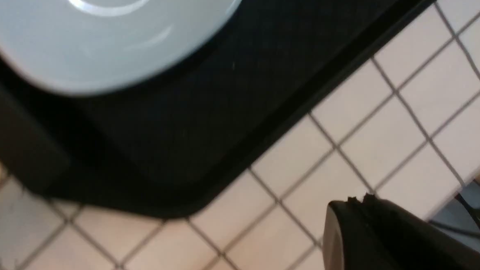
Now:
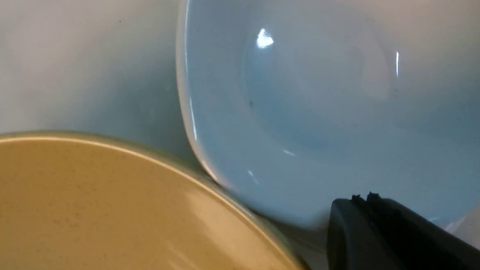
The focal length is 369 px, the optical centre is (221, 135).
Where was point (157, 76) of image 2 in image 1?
out of view
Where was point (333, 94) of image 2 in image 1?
out of view
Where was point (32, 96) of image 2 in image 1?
out of view
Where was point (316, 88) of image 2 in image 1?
out of view
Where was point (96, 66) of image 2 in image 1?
out of view
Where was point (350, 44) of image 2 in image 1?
out of view
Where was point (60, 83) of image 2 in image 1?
out of view
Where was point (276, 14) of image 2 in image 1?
out of view
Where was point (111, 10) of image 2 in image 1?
out of view
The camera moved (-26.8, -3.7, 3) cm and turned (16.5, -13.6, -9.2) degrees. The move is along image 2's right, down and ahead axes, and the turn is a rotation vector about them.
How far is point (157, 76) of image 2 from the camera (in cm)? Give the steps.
Same point in image 1: out of view, so can't triangulate
Depth by eye ≈ 20.7 cm
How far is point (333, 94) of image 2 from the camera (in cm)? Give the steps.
Same point in image 1: out of view, so can't triangulate
Depth by eye ≈ 17.8 cm
